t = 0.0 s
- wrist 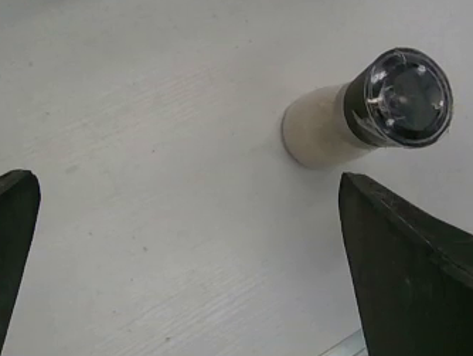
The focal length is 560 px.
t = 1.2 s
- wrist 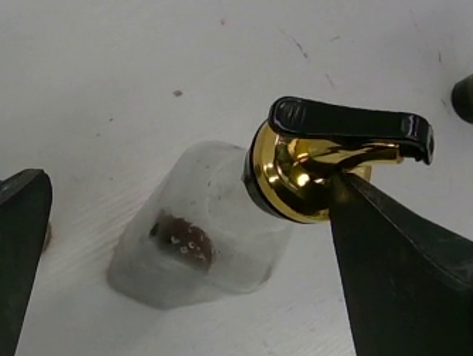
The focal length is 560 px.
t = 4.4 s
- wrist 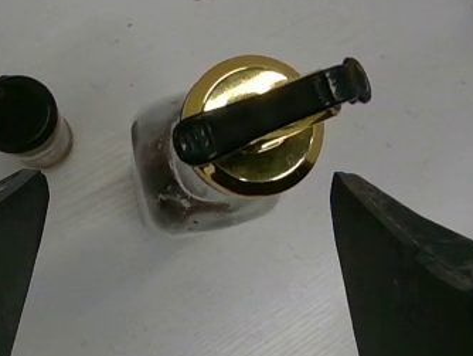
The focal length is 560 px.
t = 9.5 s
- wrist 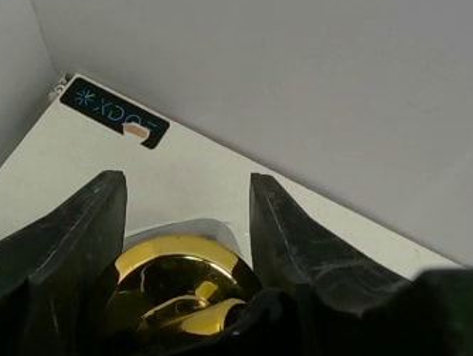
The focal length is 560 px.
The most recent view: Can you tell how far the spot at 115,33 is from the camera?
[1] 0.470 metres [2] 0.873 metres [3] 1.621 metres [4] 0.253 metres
[1]

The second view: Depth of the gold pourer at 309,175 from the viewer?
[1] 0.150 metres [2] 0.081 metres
[1]

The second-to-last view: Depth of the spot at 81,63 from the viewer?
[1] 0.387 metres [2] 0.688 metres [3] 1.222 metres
[1]

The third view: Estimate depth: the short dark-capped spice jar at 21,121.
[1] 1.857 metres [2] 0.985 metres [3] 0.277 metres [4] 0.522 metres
[3]

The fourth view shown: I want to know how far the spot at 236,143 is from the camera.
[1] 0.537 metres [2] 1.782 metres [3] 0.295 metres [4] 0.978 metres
[1]

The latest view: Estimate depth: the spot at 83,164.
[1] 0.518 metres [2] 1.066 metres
[1]

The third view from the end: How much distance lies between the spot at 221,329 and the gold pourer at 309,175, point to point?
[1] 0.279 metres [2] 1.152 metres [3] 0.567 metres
[1]

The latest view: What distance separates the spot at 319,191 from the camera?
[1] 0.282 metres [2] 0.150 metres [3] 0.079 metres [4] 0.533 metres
[4]

